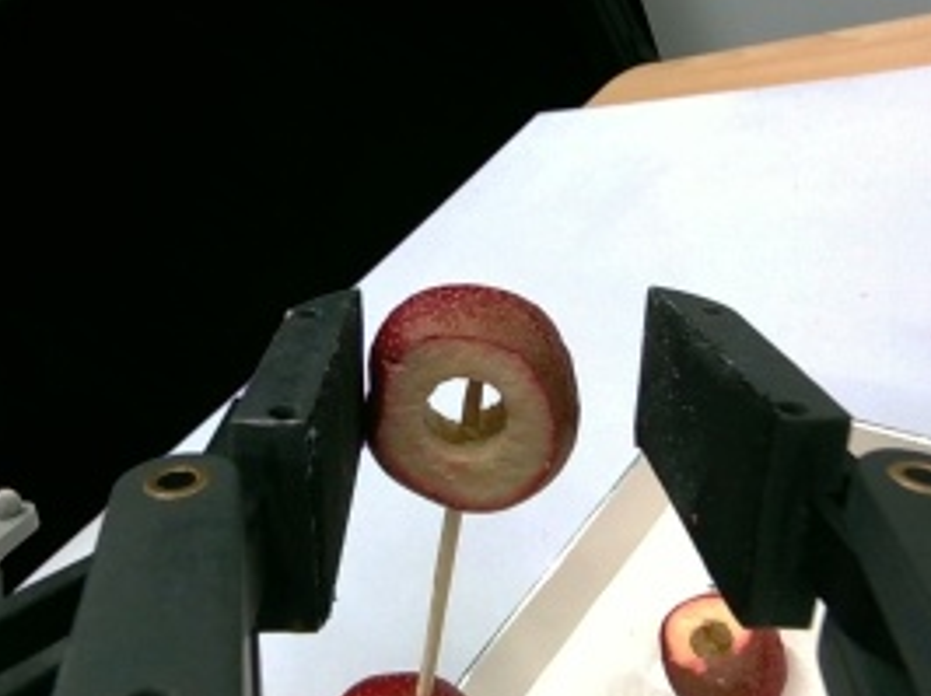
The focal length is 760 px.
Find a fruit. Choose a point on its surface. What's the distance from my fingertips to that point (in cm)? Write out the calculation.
Where the fingertips would meet: pixel (499, 344), depth ≈ 11.2 cm
Fruit: pixel (722, 655), depth ≈ 18.2 cm
Ahead = object depth − fingertip depth = 18.2 − 11.2 = 7.0 cm
Right of the fingertips ≈ 5.9 cm
Down from the fingertips ≈ 7.9 cm
Straight-line distance = √(ahead² + right² + down²) = √(7.0² + 5.9² + 7.9²) = 12.1 cm
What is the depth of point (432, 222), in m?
0.57
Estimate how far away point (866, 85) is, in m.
0.38
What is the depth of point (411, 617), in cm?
27.6
